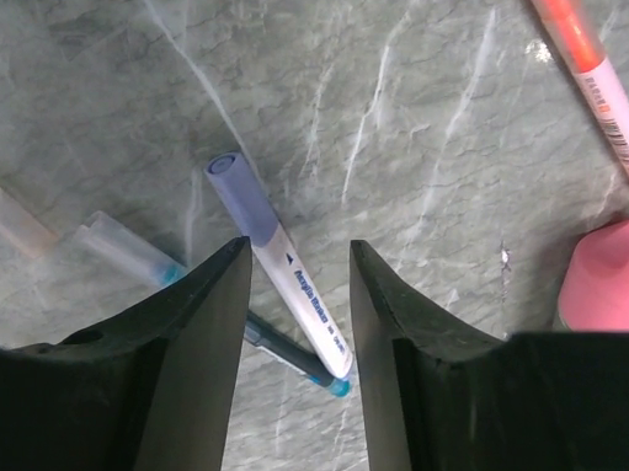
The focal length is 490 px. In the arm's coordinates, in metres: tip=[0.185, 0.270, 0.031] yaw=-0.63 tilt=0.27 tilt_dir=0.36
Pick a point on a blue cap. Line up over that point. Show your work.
Blue cap: at (235, 183)
Spot straight below the gripper: (290, 208)
Error right in the picture ≈ -0.017 m
Error up in the picture ≈ 0.018 m
Picture right, in the arm's axes = (cos(yaw), sin(yaw)) = (cos(-0.63), sin(-0.63)) = (0.808, -0.589)
Picture up, in the arm's axes = (-sin(yaw), cos(yaw)) = (0.589, 0.808)
Move = error right × picture right + error up × picture up = -0.017 × (0.808, -0.589) + 0.018 × (0.589, 0.808) = (-0.003, 0.025) m
New position = tip + move = (0.185, 0.270) + (-0.003, 0.025) = (0.182, 0.295) m
Distance to move = √((-0.003)² + 0.025²) = 0.025 m
Lined up before the move (within 0.02 m)? 0.025 ≥ 0.02, so no
